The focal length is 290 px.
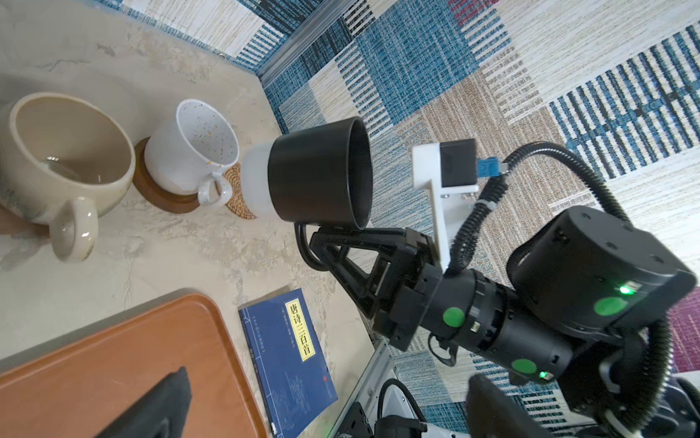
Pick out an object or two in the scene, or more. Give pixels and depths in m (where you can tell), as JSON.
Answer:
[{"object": "rattan coaster", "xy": [238, 196]}, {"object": "black cup", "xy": [318, 172], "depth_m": 0.219}, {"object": "dark wooden coaster", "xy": [158, 196], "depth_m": 0.360}, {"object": "speckled white cup", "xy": [193, 150]}]

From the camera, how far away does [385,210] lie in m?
0.709

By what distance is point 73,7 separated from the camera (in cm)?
37.2

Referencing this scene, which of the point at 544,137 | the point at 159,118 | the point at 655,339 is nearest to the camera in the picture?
the point at 655,339

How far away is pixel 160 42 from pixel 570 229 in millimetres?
629

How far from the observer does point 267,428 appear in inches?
14.89

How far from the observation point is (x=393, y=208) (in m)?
0.701

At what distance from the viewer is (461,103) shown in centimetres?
61.3

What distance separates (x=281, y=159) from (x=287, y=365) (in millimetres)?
328

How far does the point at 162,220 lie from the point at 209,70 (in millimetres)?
350

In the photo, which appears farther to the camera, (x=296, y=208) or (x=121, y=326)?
(x=121, y=326)

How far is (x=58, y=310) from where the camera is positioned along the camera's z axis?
0.800ft

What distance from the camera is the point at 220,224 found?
0.443 metres

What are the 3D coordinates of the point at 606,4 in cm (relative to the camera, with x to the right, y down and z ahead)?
(41.1, -32.2, 50.9)

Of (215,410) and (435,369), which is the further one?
(435,369)

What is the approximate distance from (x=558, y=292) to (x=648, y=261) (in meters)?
0.045

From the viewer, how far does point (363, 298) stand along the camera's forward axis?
0.241m

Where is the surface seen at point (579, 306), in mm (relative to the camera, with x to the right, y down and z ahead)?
(138, 50, 187)
